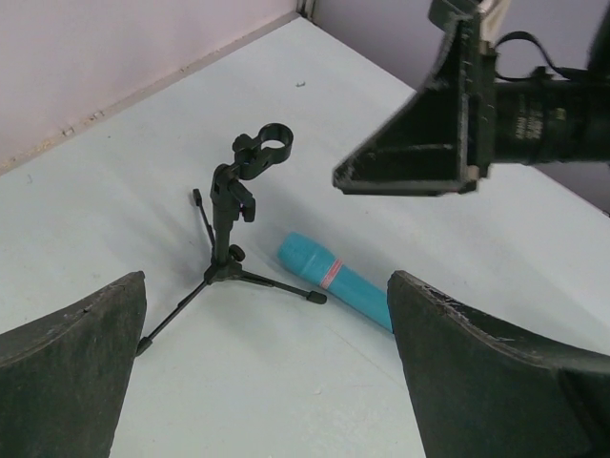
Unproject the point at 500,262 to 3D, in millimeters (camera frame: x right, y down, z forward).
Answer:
(256, 45, 560)

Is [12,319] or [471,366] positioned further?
[12,319]

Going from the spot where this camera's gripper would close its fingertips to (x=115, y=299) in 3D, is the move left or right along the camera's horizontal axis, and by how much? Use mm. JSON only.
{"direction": "left", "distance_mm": 41}

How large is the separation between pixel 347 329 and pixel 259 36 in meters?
0.541

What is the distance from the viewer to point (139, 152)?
0.543 metres

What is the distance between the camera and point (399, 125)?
260 mm

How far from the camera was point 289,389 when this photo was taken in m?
0.422

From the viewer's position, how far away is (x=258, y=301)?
1.529 ft

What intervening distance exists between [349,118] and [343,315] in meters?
0.324

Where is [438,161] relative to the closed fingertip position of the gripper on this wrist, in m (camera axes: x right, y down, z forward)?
(0.095, -0.060, 0.107)

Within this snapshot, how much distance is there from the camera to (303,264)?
0.463 meters

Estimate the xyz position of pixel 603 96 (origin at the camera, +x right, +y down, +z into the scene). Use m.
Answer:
(0.184, -0.082, 0.268)

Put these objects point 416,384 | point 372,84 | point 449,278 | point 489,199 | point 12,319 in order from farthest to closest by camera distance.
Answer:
point 372,84, point 489,199, point 449,278, point 12,319, point 416,384

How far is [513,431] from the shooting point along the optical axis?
0.076 m

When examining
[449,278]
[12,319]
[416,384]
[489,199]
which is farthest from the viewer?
[489,199]

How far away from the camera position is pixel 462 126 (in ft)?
0.811

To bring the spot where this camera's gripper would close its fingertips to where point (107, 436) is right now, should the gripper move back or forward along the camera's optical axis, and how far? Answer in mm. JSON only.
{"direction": "back", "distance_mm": 39}

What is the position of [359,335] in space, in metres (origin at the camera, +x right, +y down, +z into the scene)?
(0.061, 0.120, 0.468)

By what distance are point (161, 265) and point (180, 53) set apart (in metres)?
0.366

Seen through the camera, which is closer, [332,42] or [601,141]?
[601,141]

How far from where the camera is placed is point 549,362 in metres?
0.071

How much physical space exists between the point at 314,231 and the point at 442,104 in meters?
0.297

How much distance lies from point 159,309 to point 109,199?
16.3cm

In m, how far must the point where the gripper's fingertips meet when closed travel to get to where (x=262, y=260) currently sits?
0.348

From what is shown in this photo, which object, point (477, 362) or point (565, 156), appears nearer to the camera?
point (477, 362)

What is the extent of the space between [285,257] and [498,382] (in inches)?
15.47

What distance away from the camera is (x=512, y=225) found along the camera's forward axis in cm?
59.7
